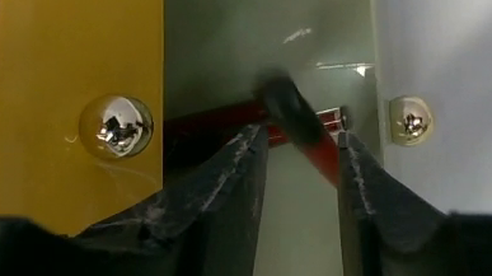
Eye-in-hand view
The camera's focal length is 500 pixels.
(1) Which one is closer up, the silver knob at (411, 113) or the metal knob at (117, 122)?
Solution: The metal knob
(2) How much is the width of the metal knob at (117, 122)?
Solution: 0.9 inches
